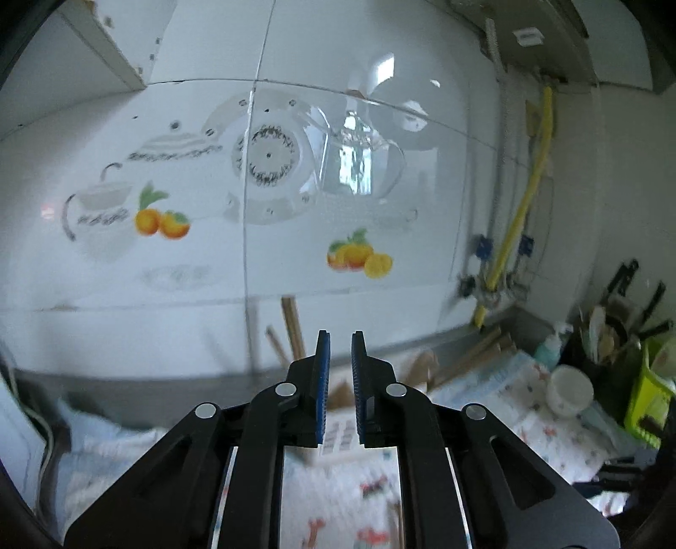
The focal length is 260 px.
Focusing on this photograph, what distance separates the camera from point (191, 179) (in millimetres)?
222

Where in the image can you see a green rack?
(646, 400)

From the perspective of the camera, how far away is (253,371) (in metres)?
0.325

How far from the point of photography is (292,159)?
0.854 feet

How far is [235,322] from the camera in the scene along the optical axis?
29.4 centimetres

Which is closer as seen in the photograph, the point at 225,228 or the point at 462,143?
the point at 225,228

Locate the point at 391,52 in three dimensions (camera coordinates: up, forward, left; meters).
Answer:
(0.299, 0.253, -0.069)

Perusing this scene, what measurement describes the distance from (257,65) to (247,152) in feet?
0.344

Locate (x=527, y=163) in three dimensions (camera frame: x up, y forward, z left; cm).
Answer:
(24.9, 44.0, -42.3)

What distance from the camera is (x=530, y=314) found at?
54.7 centimetres

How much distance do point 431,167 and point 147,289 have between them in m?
0.401

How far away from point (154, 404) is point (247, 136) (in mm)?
361

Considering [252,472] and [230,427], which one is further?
[230,427]

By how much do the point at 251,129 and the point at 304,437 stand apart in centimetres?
27.0

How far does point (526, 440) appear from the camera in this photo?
11.91 inches

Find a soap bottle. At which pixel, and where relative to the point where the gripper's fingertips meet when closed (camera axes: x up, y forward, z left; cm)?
(549, 349), offset (-13.7, 29.9, -47.4)

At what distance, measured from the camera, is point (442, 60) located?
0.283 metres

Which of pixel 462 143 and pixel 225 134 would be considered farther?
pixel 462 143

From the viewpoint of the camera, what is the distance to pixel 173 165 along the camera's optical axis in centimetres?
20.8
